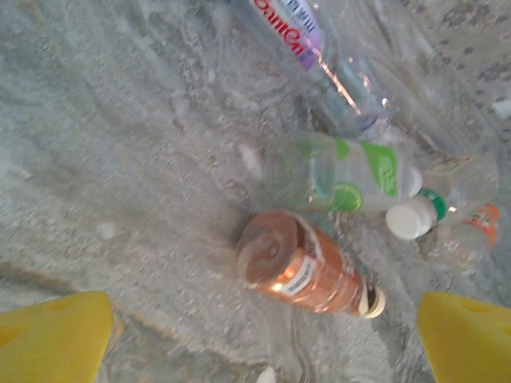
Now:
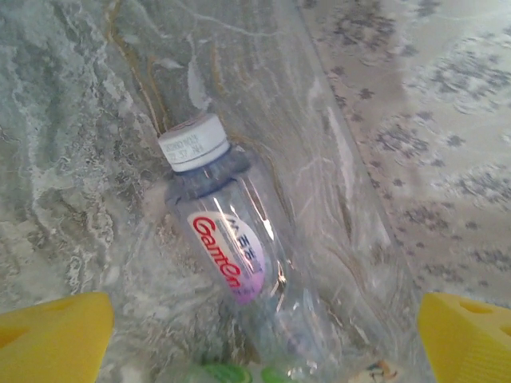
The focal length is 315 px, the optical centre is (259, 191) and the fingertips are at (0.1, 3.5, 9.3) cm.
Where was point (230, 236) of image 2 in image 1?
[284, 1]
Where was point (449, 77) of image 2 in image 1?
out of view
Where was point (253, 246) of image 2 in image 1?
[304, 7]
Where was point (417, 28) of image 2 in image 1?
out of view
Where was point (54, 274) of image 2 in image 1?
[175, 74]
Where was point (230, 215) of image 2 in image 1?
out of view
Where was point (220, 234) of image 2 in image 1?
[276, 1]
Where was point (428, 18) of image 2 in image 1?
out of view
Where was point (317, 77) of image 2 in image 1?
out of view
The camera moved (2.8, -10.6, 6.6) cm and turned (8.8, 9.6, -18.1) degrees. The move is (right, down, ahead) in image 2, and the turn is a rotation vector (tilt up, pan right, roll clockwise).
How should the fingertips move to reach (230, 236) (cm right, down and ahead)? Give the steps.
In image 1: (284, 1)
Lens distortion: small
Without the rotation = (284, 1) rotated by (-8.8, -9.6, 18.1) degrees = (278, 71)
Disparity in y = 71 - 236 = -165 px
Pixels from centre = 71 - 191 = -120 px
Depth = (focal length * move down - pixels from centre * move ahead) / disparity = (315 * (-10.6) - (-120) * 6.6) / (-165) = (-3339 - (-792)) / (-165) = -2547 / (-165) = 15.4 cm
Right of the camera = (x - centre x) * depth / focal length = (230 - 259) * 15.4 / 315 = -1.4 cm
Down from the camera = (y - centre y) * depth / focal length = (236 - 191) * 15.4 / 315 = 2.2 cm
Offset = (right, down, depth) - fingertips = (-1.4, 2.2, 15.4) - (0.1, 3.5, 9.3) = (-1.5, -1.3, 6.1) cm
Between the fingers? no
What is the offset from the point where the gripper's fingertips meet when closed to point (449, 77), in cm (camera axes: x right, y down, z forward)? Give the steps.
In image 1: out of view, so can't triangulate
Depth ≈ 23.3 cm
Right of the camera ≈ 14.3 cm
Down from the camera ≈ -8.6 cm
Offset = (right, down, depth) - fingertips = (14.3, -8.6, 23.3) - (0.1, 3.5, 9.3) = (14.2, -12.1, 14.0) cm
Between the fingers? no
